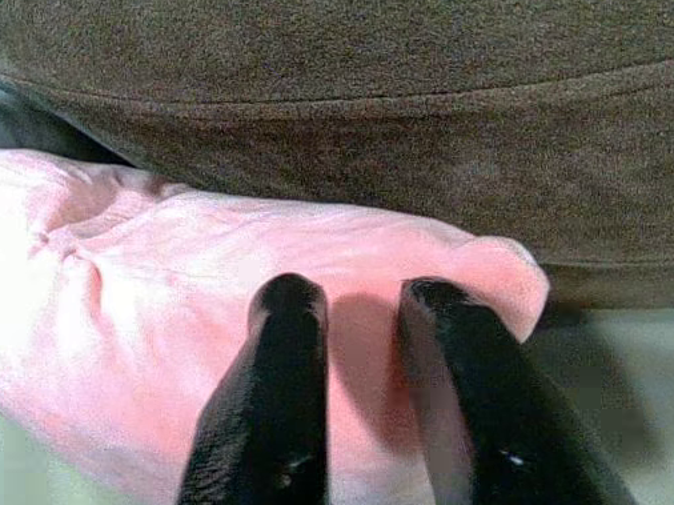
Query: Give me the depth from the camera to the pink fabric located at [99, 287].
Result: about 17.2 cm
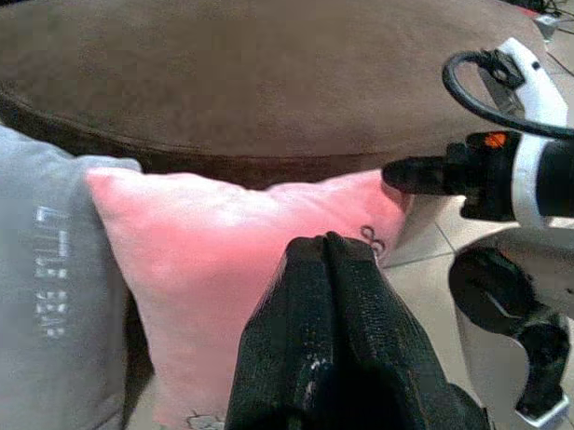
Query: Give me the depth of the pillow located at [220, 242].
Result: about 28.0 cm
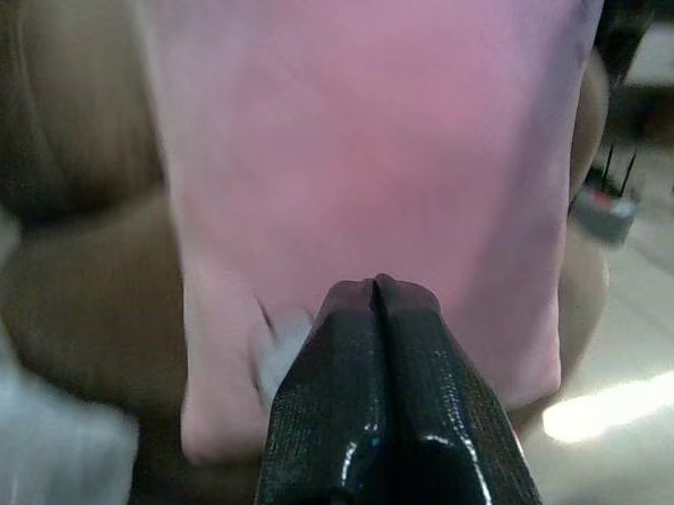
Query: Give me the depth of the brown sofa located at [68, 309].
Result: about 39.9 cm
